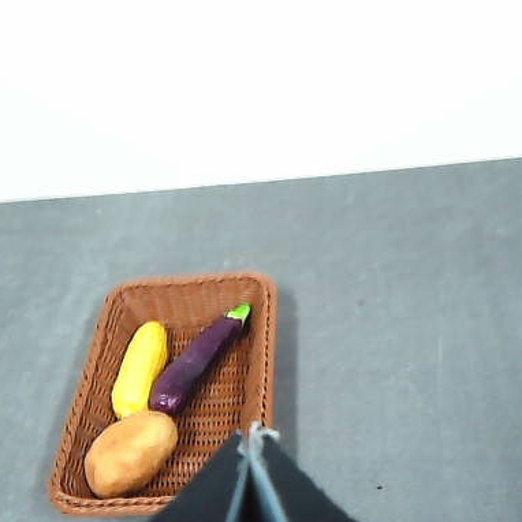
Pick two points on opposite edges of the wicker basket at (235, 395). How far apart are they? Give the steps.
Actual span ≈ 19.2 cm
Edges: (75, 393), (272, 393)
Span in pixels = 272 - 75 = 197 px
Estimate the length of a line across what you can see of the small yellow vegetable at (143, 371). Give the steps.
Actual span ≈ 3.8 cm
Edges: (122, 363), (156, 377)
Span in pixels = √((156 - 122)² + (377 - 363)²) = 37 px
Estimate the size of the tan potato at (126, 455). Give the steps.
Actual span ≈ 8.6 cm
Edges: (86, 476), (176, 430)
Span in pixels = √((176 - 86)² + (476 - 430)²) = 101 px
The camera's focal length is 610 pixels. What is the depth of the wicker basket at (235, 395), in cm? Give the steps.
Distance from the camera = focal length · actual span / span in pixels = 610 · 19.2 / 197 = 59.5 cm
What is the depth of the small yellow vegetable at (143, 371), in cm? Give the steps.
Distance from the camera = focal length · actual span / span in pixels = 610 · 3.8 / 37 = 62.6 cm
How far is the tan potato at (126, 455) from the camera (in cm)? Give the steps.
Distance from the camera = focal length · actual span / span in pixels = 610 · 8.6 / 101 = 51.9 cm
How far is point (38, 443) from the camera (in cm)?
63.3
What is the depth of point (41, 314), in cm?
76.6
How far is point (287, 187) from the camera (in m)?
0.90
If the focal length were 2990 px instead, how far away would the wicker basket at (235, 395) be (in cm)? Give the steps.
Distance from the camera = focal length · actual span / span in pixels = 2990 · 19.2 / 197 = 291.4 cm
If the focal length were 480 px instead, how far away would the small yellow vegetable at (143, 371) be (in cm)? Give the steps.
Distance from the camera = focal length · actual span / span in pixels = 480 · 3.8 / 37 = 49.3 cm
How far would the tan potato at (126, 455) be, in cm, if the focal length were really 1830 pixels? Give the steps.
Distance from the camera = focal length · actual span / span in pixels = 1830 · 8.6 / 101 = 155.8 cm
